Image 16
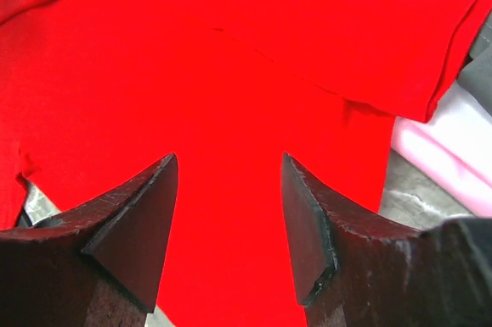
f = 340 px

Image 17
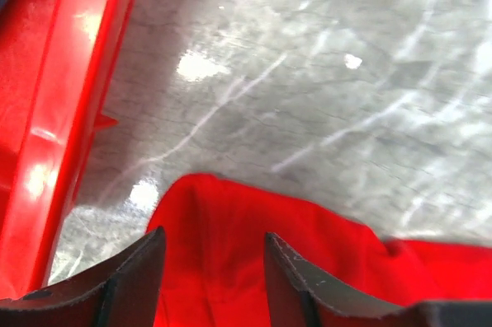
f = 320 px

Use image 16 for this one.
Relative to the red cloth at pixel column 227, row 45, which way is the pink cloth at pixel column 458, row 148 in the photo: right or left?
right
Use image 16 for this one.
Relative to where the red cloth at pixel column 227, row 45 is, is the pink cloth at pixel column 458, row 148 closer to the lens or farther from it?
closer
